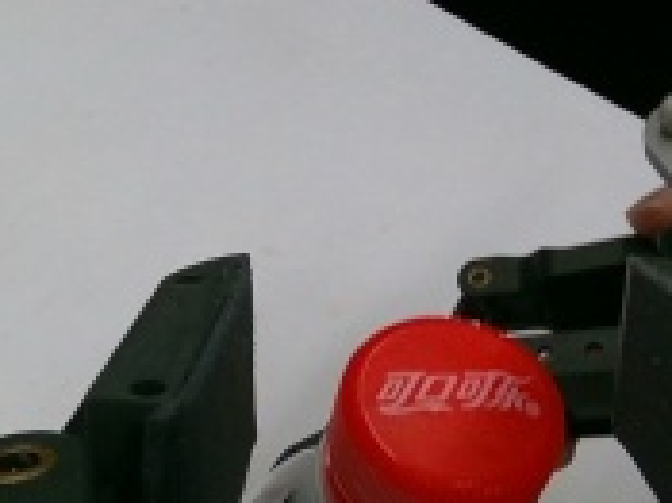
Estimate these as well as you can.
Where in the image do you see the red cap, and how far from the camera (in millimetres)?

(443, 439), 100 mm

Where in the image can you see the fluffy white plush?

Fluffy white plush not found.

